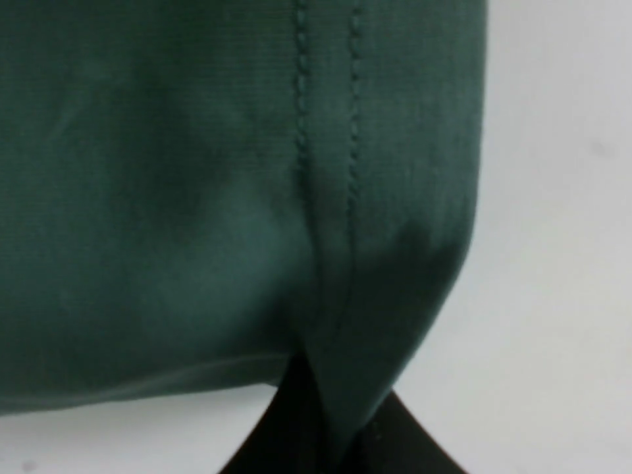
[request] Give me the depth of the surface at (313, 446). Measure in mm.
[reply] About 83 mm.
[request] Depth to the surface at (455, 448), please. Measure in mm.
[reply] About 143 mm.
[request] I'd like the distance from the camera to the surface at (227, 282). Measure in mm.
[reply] About 115 mm.
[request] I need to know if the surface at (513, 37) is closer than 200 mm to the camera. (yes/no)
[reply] Yes.
